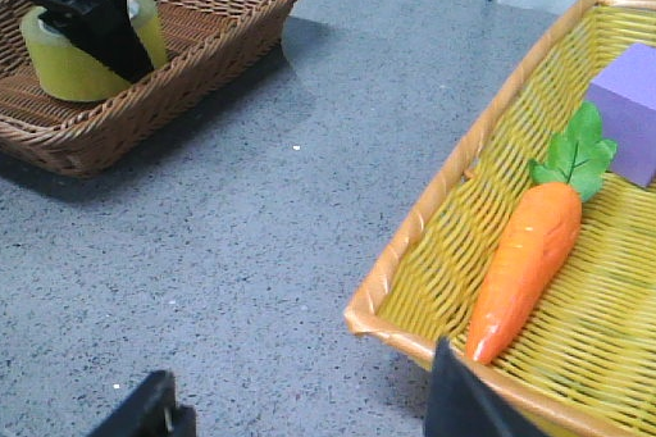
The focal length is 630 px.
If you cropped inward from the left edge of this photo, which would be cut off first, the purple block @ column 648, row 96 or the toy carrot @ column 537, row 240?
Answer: The toy carrot
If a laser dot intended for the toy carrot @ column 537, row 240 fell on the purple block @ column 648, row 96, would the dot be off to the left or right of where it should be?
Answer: Right
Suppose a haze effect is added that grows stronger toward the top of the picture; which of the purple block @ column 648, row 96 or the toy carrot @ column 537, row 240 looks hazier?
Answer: The purple block
